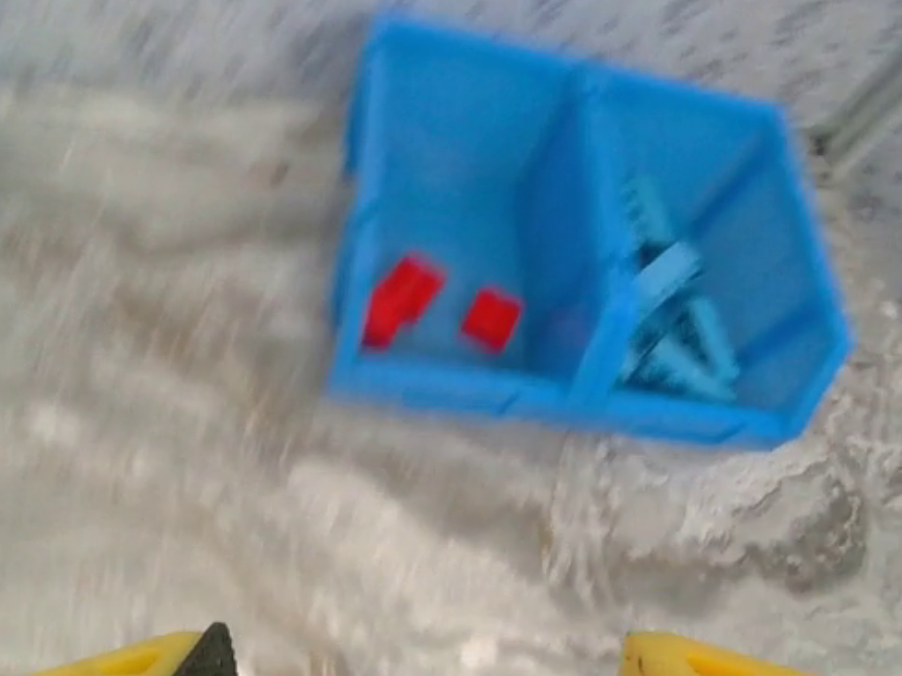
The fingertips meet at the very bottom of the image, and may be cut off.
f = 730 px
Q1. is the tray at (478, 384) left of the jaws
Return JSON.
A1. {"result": false}

